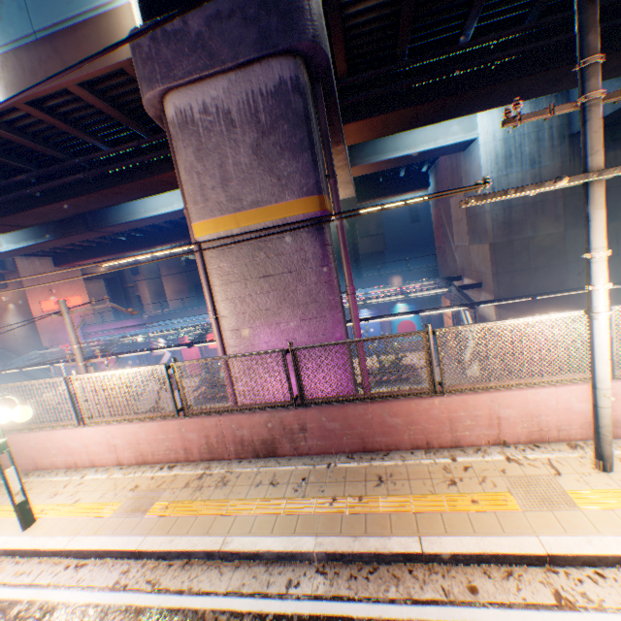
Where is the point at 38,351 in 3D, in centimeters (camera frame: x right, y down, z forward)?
(-1972, 299, 2250)

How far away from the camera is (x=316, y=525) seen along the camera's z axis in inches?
177

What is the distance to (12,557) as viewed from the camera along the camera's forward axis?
5207 mm

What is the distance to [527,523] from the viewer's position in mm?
3959

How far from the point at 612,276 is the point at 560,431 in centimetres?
1382

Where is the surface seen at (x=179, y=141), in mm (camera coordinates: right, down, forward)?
(-2977, -3834, 7031)

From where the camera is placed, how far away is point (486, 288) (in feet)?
52.5

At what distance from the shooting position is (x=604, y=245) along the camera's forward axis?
4.00 meters

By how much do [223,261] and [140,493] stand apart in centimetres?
504

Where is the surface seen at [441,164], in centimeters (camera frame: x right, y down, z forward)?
(877, -982, 2088)

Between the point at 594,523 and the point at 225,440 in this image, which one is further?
the point at 225,440

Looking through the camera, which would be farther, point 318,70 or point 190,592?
point 318,70

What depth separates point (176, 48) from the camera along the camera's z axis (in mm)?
6547

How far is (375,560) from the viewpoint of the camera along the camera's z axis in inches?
157

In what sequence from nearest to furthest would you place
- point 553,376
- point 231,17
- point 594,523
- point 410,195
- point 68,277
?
point 594,523 < point 553,376 < point 231,17 < point 410,195 < point 68,277

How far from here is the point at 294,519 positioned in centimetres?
468

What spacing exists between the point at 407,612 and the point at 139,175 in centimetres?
1402

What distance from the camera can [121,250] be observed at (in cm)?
3092

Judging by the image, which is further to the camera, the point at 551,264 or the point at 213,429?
the point at 551,264

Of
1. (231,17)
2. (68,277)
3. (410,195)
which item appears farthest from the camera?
(68,277)

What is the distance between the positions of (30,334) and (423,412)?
3858cm

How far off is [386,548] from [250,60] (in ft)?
28.8

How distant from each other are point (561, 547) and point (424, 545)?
152 centimetres
